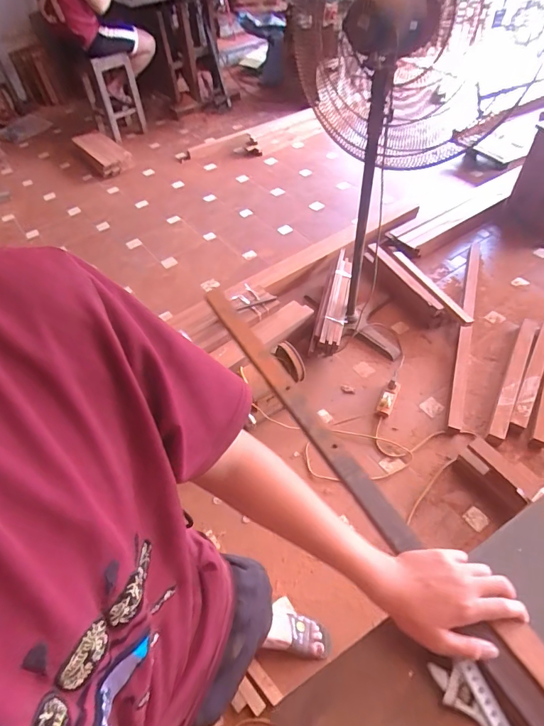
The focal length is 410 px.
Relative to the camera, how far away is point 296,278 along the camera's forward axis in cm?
209.7

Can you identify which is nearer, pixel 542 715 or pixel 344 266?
pixel 542 715

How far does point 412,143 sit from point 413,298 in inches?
28.58

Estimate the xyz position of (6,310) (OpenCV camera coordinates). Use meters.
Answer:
(-0.123, -0.024, 0.192)

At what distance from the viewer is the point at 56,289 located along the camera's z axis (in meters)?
0.209

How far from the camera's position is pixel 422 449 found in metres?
1.522

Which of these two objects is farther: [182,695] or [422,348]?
[422,348]

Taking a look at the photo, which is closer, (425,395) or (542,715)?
(542,715)

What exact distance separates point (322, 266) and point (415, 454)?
1.010 metres

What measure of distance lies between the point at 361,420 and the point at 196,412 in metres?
1.332

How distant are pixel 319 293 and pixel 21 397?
77.93 inches

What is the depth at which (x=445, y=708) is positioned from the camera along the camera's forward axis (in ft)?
1.400

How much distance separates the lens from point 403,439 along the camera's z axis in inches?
61.29

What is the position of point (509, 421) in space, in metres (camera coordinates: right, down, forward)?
(0.877, 0.216, 1.528)

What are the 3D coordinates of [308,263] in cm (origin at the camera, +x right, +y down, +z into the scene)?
(18.3, -49.6, 206.9)

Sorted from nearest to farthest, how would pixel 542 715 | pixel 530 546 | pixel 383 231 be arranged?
pixel 542 715
pixel 530 546
pixel 383 231

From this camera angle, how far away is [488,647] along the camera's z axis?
430mm

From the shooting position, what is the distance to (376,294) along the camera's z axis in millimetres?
1982

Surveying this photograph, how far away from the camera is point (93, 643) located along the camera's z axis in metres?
0.231

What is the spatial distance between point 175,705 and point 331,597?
90.9 cm

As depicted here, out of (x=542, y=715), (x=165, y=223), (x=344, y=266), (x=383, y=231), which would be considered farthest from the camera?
(x=165, y=223)

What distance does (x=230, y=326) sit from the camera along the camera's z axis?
29.66 inches

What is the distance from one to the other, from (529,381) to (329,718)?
1615 millimetres
